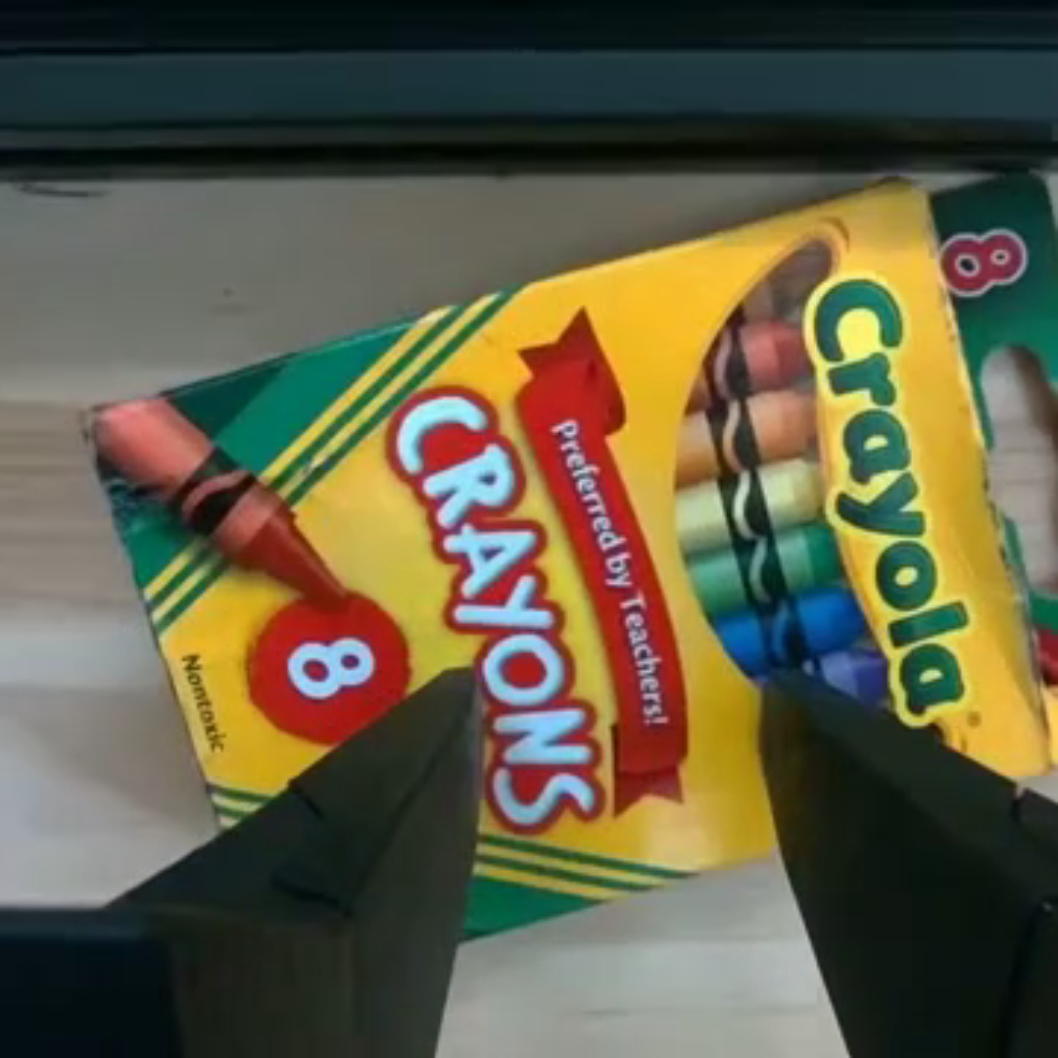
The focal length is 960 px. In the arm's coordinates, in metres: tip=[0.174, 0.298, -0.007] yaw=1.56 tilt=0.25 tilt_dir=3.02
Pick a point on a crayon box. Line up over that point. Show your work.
Crayon box: at (609, 486)
Going straight down, the gripper lands at: (631, 703)
Gap right in the image ≈ -0.003 m
Gap up in the image ≈ 0.025 m
Image right, in the arm's axes = (cos(yaw), sin(yaw)) = (cos(1.56), sin(1.56)) = (0.011, 1.000)
Image up, in the arm's axes = (-sin(yaw), cos(yaw)) = (-1.000, 0.011)
Move = gap right × image right + gap up × image up = -0.003 × (0.011, 1.000) + 0.025 × (-1.000, 0.011) = (-0.025, -0.003) m
New position = tip + move = (0.174, 0.298) + (-0.025, -0.003) = (0.149, 0.295) m
Distance to move = √((-0.025)² + (-0.003)²) = 0.025 m
Already lined up (within 0.02 m)? 0.025 ≥ 0.02, so no
